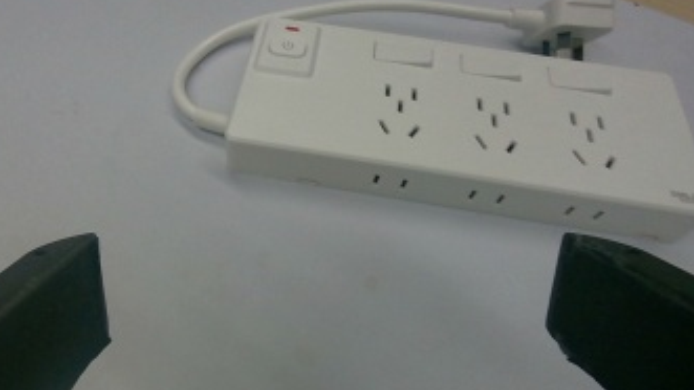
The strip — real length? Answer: 9.8 in.
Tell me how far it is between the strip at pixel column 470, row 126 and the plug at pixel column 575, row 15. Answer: 3.9 in.
